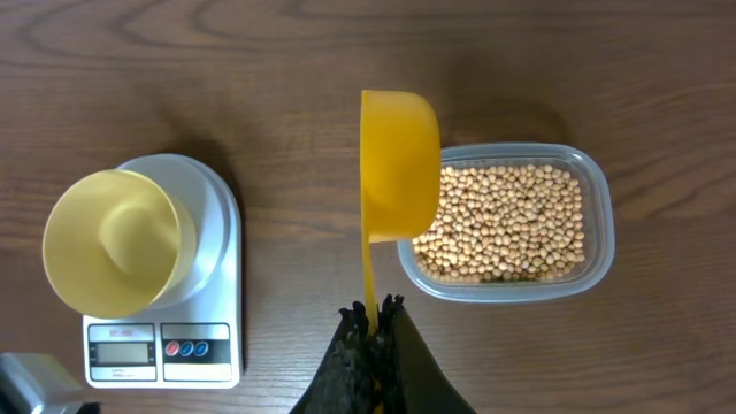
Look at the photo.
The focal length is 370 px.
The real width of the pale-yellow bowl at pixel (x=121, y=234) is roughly 11.4 centimeters.
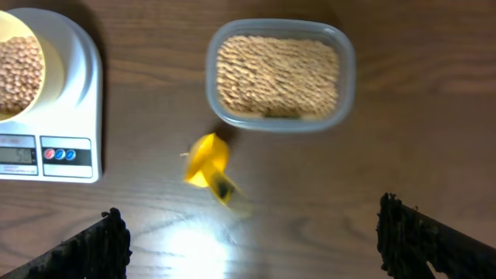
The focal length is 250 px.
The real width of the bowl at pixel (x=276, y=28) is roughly 16.1 centimeters.
